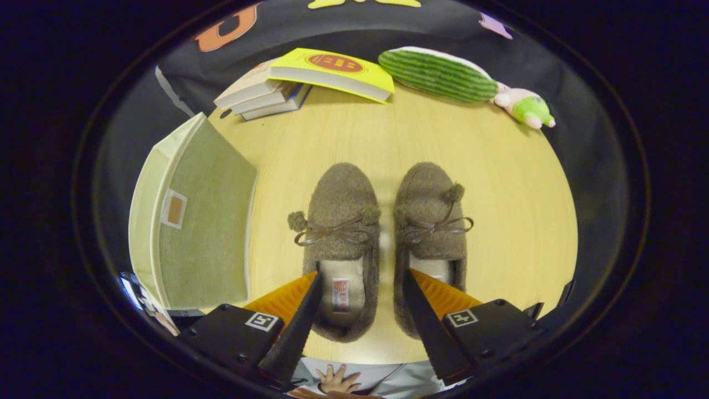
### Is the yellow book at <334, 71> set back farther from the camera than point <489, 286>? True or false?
true

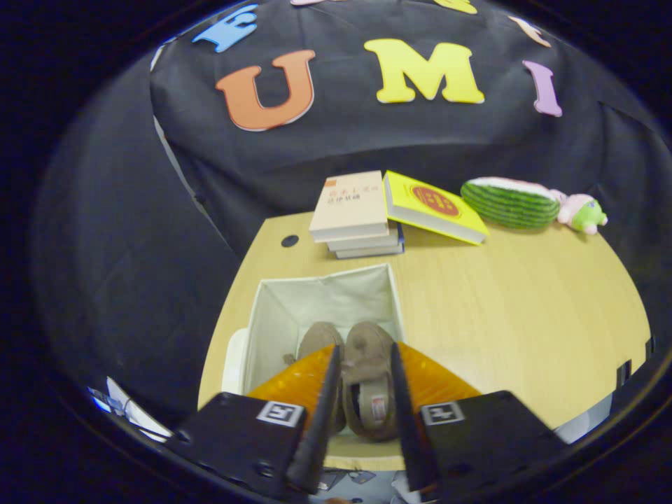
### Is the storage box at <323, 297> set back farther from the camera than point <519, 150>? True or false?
false

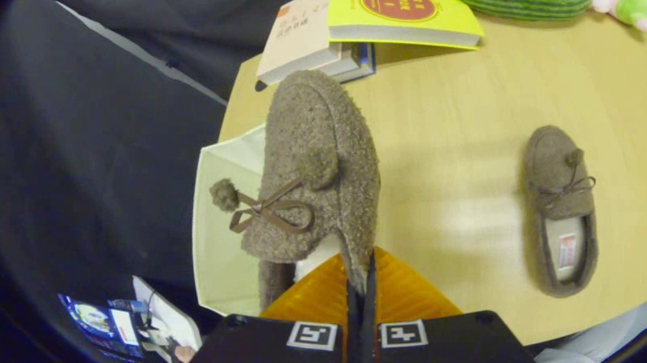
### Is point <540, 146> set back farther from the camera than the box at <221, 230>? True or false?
false

